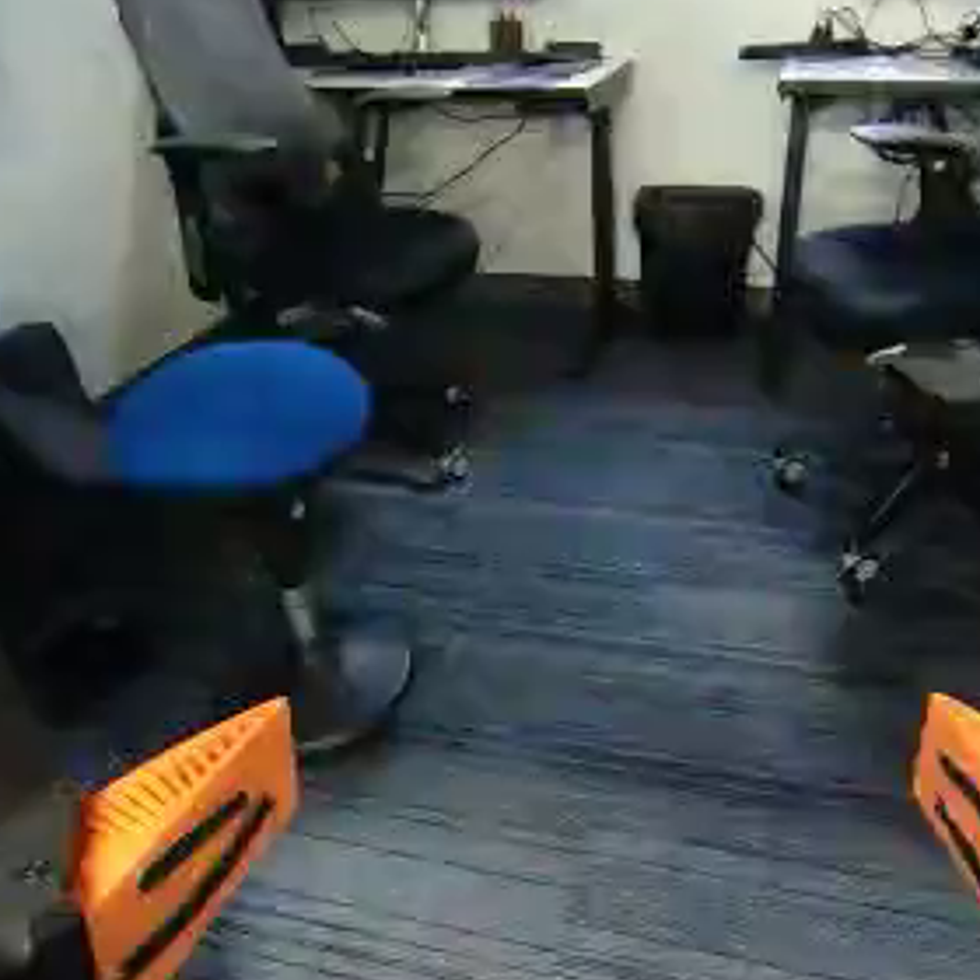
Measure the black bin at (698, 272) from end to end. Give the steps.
Actual span: about 41.8 cm
Opposite edges: (698, 187), (698, 334)
Apparent span = 334 - 187 = 147 px
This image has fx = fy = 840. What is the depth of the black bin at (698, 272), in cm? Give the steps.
Distance from the camera = focal length * actual span / apparent span = 840 * 41.8 / 147 = 238.9 cm
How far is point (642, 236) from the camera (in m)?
2.477
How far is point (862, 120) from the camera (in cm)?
230.2
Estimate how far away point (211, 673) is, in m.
1.421
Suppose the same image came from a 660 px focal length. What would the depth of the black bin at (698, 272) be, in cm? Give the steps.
Distance from the camera = focal length * actual span / apparent span = 660 * 41.8 / 147 = 187.7 cm
